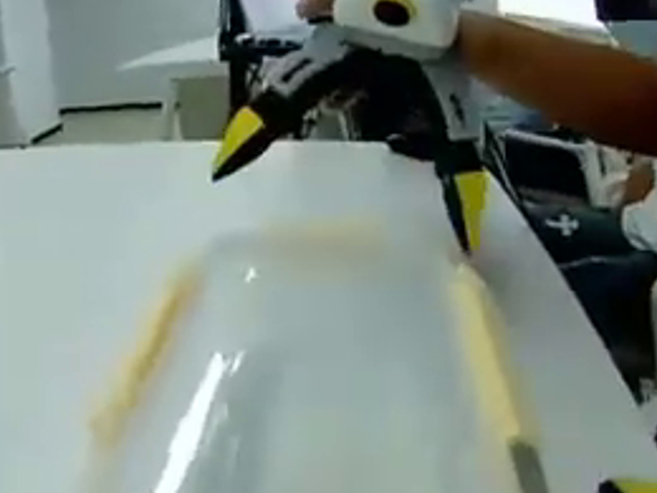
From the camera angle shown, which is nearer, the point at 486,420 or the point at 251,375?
the point at 486,420

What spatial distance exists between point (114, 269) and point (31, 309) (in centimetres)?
8.5

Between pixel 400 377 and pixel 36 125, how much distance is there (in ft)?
14.406

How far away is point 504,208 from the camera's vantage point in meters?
0.563

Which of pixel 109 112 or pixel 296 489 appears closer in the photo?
pixel 296 489

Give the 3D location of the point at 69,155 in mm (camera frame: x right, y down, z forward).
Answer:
(-406, -145, 762)

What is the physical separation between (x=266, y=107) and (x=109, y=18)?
4972 mm

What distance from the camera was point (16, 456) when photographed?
0.768 feet

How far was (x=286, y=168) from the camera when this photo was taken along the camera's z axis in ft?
2.223

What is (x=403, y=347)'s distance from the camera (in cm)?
34.0

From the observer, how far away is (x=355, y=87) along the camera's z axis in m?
0.353

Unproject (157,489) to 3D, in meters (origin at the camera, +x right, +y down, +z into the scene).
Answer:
(-0.080, 0.118, 0.229)

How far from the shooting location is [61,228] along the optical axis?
0.502m

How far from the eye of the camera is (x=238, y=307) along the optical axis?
14.90 inches

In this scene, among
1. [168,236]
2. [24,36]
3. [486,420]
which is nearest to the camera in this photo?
[486,420]

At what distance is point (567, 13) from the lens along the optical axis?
4.295 metres

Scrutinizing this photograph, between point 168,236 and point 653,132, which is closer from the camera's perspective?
point 653,132

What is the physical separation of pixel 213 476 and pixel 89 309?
0.192m

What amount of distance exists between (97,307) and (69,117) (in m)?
5.012

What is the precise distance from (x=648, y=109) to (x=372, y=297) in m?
0.289

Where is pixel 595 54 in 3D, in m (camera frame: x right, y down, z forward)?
(0.226, -0.158, 0.386)

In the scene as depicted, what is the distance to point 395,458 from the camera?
0.254 meters

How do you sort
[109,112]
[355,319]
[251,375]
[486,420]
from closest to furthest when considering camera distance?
[486,420]
[251,375]
[355,319]
[109,112]
